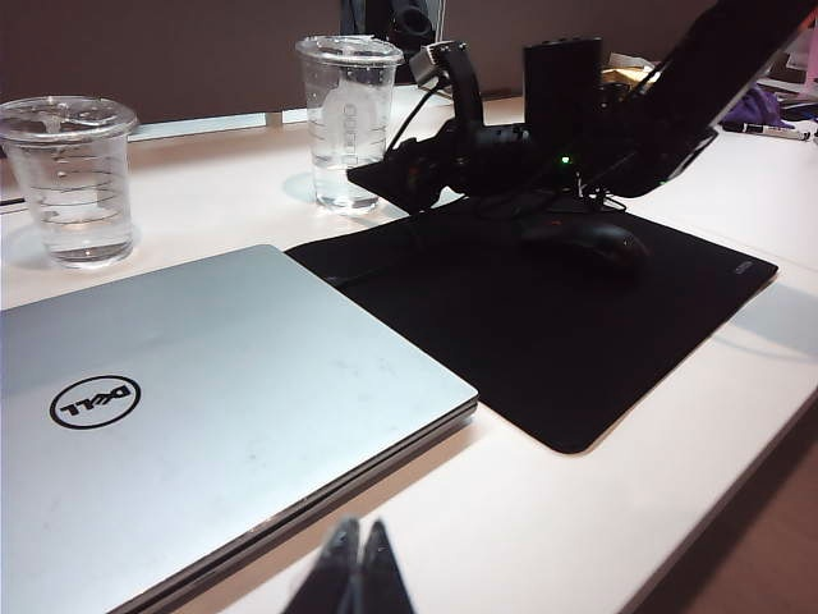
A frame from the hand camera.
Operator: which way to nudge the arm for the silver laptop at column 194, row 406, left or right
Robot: Left
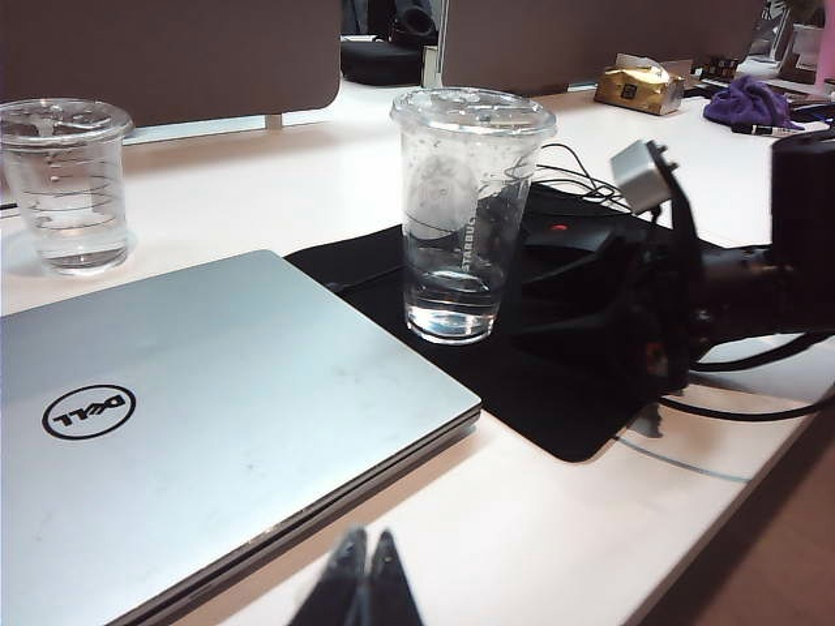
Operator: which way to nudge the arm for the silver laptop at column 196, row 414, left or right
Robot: Left
